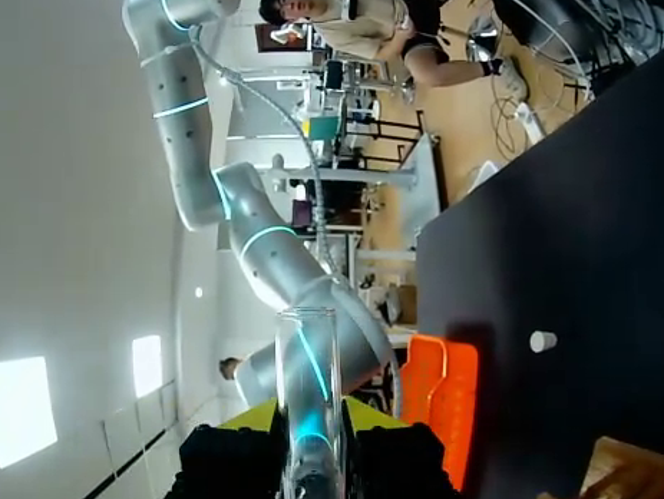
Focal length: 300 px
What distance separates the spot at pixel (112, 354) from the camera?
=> Looks like 1.98 m.
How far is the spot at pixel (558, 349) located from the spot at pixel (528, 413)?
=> Approximately 0.09 m.
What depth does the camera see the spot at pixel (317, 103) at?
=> Approximately 4.51 m.
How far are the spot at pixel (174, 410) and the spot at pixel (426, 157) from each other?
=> They're about 3.93 m apart.
